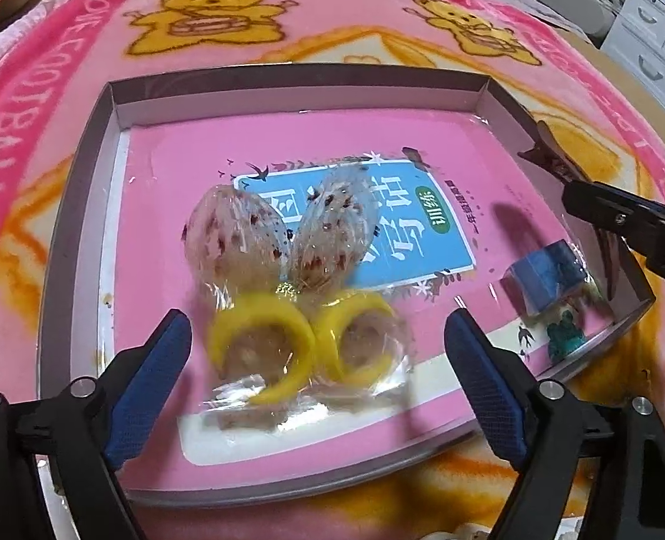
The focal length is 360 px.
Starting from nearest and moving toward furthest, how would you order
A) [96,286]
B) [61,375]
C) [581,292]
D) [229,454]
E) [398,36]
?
1. [61,375]
2. [229,454]
3. [96,286]
4. [581,292]
5. [398,36]

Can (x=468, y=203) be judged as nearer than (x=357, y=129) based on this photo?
Yes

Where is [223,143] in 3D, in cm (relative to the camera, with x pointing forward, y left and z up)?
(21.1, 6.9, 7.9)

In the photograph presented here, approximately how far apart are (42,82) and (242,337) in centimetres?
32.3

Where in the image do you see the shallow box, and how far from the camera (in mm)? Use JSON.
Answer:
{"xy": [81, 212], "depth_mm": 143}

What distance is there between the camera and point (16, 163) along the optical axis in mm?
176

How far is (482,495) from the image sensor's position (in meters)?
0.131

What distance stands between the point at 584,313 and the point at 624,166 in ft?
0.852

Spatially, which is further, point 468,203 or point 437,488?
point 468,203

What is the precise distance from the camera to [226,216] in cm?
12.5

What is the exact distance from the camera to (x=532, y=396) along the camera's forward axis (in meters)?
0.072

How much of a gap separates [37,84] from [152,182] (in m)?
0.204

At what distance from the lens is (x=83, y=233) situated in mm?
143

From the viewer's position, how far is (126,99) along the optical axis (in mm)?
189

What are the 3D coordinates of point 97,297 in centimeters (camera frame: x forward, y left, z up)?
(14.6, 11.0, -1.7)

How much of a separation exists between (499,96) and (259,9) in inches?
11.27

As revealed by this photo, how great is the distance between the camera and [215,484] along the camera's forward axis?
0.118 m

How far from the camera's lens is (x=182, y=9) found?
1.030 ft
